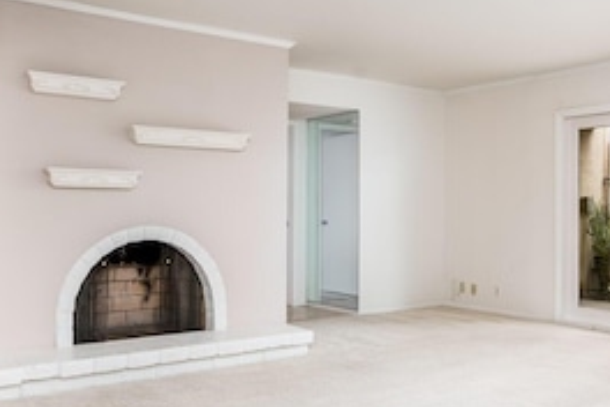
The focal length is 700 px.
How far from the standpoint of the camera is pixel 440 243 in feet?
26.4

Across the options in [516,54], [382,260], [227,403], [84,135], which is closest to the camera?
[227,403]

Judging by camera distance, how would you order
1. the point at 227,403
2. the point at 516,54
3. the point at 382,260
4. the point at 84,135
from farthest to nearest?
the point at 382,260
the point at 516,54
the point at 84,135
the point at 227,403

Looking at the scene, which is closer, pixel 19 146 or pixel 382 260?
pixel 19 146

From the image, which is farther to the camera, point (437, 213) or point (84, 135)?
point (437, 213)

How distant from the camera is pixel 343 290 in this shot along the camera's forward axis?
839cm

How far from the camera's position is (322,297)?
8.55 m

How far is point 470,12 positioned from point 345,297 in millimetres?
4220

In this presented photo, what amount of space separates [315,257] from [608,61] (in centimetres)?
377

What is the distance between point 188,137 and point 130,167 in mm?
475

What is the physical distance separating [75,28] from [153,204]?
129 centimetres

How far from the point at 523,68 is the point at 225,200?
3.33 meters

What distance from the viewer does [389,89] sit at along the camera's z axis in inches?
301

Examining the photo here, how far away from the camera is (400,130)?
7703 mm

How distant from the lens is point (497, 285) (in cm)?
743

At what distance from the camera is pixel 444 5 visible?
4908 mm

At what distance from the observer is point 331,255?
847 centimetres

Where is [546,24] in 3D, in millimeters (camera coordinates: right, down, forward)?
(1788, -1309, 5345)

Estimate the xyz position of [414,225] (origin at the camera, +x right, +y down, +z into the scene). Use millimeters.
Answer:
(1215, 265, 7779)

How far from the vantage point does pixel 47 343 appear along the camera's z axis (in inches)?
179

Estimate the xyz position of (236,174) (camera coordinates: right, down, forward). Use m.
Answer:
(-0.54, -0.21, 5.47)

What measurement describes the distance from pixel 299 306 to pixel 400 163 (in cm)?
199

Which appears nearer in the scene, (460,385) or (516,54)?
(460,385)
